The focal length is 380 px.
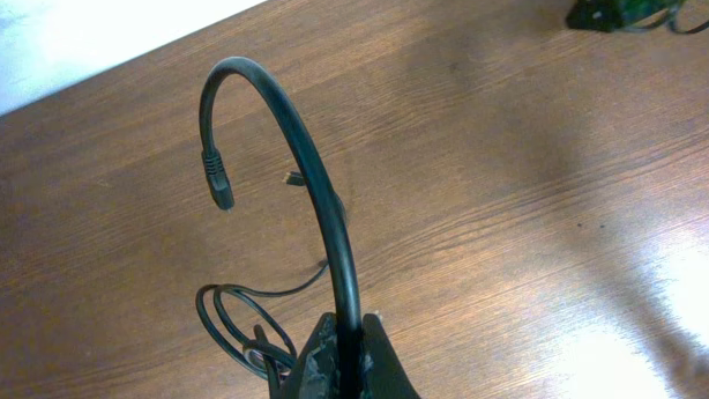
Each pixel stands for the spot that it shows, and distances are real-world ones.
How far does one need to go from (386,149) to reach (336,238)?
15.98 inches

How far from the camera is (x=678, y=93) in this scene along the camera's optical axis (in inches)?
18.14

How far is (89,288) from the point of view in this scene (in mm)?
497

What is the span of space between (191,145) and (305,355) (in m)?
0.502

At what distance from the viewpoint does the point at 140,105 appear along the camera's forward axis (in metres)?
0.529

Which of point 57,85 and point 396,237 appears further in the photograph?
point 57,85

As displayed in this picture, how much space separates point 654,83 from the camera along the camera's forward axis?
465 millimetres

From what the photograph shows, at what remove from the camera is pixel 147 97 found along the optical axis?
1.739 feet

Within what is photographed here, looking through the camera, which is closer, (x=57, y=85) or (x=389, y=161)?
(x=389, y=161)

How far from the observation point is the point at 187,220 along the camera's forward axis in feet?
1.633

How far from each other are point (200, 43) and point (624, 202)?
59.8 centimetres

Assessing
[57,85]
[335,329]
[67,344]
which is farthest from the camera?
[57,85]

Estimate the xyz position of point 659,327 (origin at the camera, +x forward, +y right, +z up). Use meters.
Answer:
(0.426, 0.353, -0.148)

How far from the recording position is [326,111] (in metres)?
0.501

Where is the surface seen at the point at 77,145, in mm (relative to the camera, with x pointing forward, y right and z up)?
(530, -393, 77)

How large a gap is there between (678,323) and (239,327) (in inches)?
20.49

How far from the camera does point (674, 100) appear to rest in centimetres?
46.0
